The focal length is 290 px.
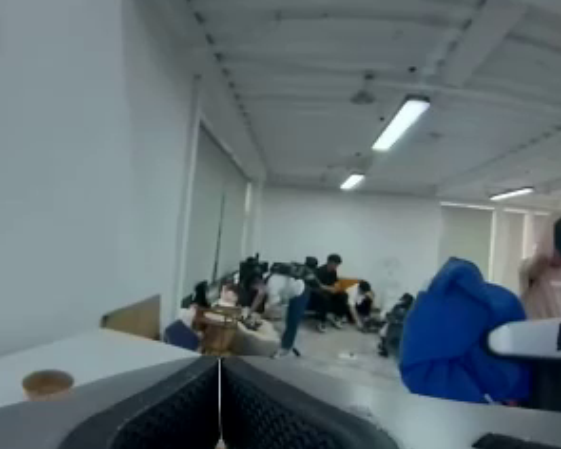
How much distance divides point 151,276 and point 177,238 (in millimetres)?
422

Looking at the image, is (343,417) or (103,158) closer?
(343,417)

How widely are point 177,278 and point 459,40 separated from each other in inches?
102.98

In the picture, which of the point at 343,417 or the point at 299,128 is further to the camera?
the point at 299,128

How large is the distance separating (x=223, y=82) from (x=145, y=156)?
52.40 inches

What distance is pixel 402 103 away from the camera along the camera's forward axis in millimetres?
2116

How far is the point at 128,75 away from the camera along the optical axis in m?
1.180

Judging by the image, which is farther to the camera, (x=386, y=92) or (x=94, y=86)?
(x=386, y=92)

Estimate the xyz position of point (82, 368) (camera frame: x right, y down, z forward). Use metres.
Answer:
(-0.538, 0.421, 0.639)

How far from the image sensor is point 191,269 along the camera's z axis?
9.402 ft

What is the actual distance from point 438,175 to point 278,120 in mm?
3246

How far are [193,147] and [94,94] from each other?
1109 millimetres

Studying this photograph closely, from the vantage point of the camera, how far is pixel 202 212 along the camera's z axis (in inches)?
119.15

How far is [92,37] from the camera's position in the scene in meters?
0.879

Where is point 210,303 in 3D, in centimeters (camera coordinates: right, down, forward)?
(-78.0, 91.4, 315.6)

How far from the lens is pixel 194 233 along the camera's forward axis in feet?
9.435

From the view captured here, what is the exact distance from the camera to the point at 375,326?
192.01 inches

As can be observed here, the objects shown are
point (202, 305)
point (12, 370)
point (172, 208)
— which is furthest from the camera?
point (202, 305)

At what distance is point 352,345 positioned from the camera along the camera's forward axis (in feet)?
13.614

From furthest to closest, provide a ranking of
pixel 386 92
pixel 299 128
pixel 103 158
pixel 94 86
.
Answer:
pixel 299 128 > pixel 386 92 > pixel 103 158 > pixel 94 86

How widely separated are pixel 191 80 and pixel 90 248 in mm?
1547

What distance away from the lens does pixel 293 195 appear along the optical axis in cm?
550.4

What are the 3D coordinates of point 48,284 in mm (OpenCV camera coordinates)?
(-826, 230, 814)
